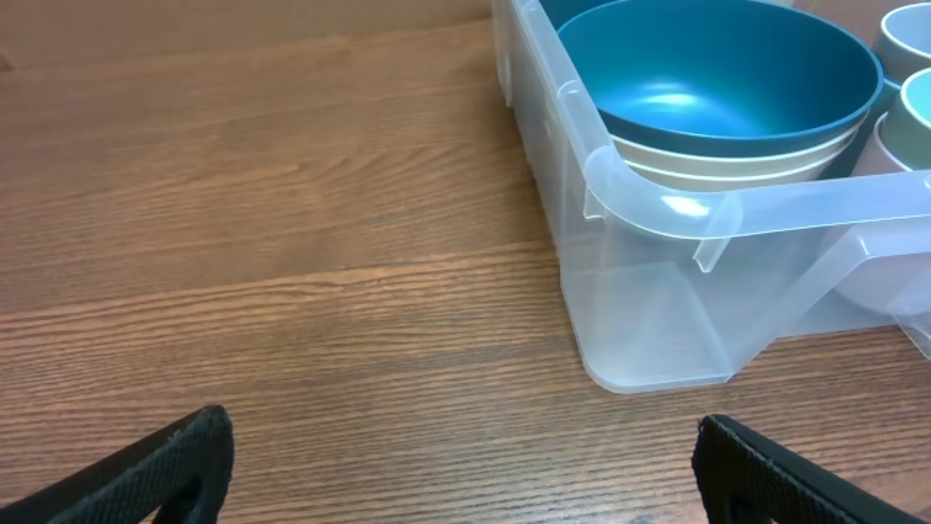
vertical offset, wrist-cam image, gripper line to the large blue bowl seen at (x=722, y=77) up by 4.5 centimetres
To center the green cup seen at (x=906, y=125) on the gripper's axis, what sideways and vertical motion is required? right by 18.0 centimetres and up by 3.9 centimetres
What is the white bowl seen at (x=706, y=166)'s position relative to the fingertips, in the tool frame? right by 11.3 centimetres, up by 1.6 centimetres and forward by 14.8 centimetres
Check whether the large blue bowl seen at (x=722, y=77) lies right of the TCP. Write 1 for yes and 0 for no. 1
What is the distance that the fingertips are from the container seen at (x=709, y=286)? about 12.1 centimetres
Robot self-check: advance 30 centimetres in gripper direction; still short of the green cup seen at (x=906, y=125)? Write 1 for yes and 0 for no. 0
